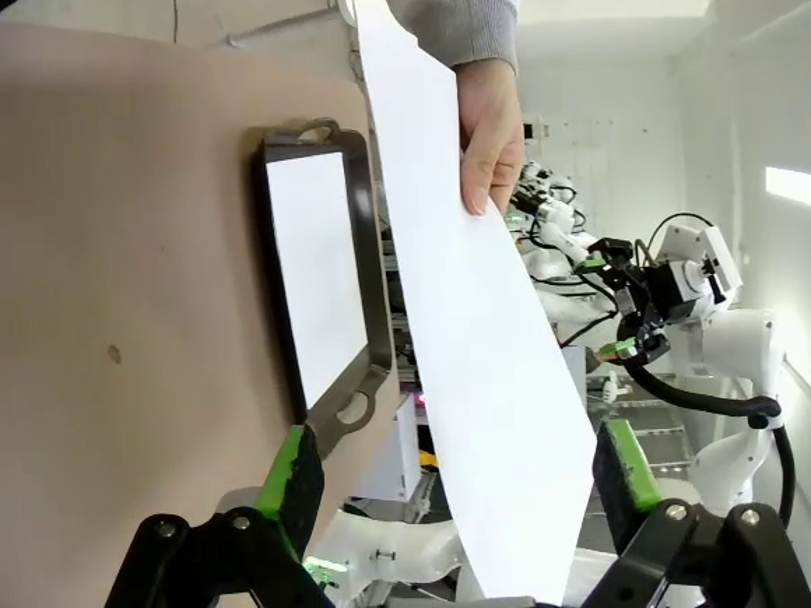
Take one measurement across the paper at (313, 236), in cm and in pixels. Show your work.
Real size ≈ 29.6 cm
Edge pixels: (303, 158), (334, 379)
Size in the image = √((334 - 303)² + (379 - 158)²) = 223 px
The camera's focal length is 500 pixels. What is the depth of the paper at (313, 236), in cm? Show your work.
Depth = focal length × real size / size in the image = 500 × 29.6 / 223 = 66.4 cm
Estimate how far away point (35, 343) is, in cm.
24.4
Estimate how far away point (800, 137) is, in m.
2.327
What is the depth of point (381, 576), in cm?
78.2
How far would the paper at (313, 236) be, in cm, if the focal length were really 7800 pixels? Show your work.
Depth = focal length × real size / size in the image = 7800 × 29.6 / 223 = 1035.3 cm
